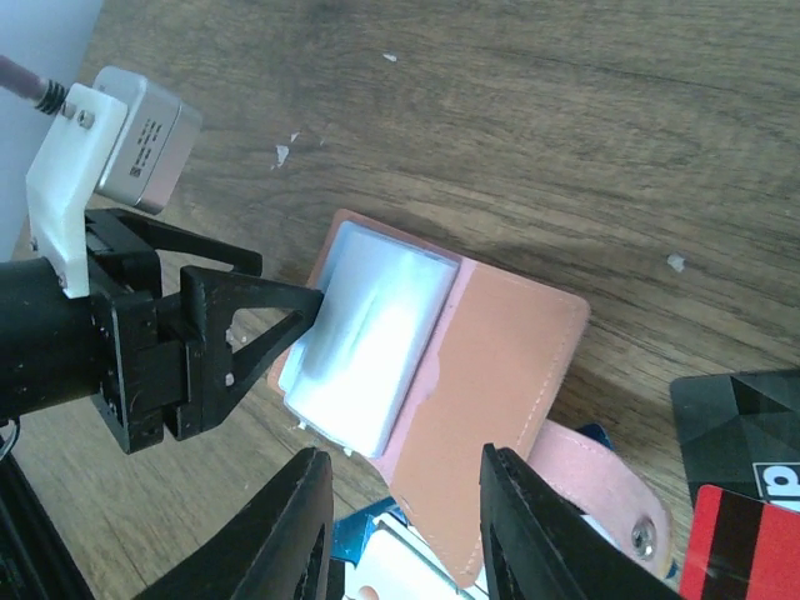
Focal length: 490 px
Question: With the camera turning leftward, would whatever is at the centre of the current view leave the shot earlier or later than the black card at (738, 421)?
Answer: later

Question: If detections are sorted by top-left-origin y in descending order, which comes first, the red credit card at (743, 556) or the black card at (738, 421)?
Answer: the red credit card

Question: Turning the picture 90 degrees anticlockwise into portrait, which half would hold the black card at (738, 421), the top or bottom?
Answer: top

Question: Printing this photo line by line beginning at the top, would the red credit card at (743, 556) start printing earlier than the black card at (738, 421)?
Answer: no

